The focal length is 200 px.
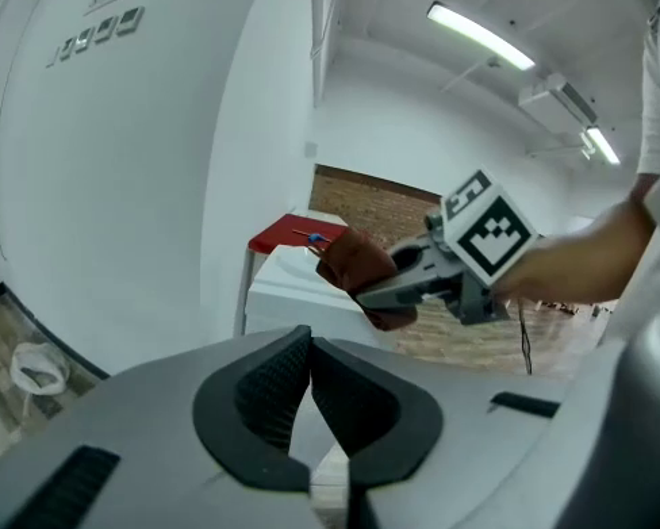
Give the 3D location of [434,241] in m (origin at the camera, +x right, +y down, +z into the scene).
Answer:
(0.114, -0.023, 0.211)

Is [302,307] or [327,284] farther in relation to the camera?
[327,284]

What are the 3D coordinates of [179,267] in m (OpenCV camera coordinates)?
(-0.365, 0.015, 0.423)

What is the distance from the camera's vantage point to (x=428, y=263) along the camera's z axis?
0.206m

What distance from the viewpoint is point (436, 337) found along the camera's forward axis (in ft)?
6.010

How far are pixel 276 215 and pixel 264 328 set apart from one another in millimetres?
1145

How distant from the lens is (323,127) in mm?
2359

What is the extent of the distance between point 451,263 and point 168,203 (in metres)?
0.533

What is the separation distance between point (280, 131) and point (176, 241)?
0.789 m

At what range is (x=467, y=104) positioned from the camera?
2.290 m

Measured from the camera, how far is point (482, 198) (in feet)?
0.472

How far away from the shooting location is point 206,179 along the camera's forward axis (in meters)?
0.362

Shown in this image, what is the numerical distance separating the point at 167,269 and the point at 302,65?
1341 mm

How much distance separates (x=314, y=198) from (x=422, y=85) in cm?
235.0

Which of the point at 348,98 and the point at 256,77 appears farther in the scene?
the point at 348,98

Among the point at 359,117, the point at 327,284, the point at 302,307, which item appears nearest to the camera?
the point at 302,307

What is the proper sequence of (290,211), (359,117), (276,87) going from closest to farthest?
(276,87) < (290,211) < (359,117)

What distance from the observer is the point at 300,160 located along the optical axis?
2.061m

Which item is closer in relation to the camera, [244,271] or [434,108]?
[244,271]

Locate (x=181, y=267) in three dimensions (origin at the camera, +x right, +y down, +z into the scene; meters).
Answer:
(-0.356, 0.015, 0.423)

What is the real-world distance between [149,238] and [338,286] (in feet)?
1.576

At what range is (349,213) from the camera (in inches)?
115.16

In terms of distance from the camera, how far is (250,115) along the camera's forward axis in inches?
18.77
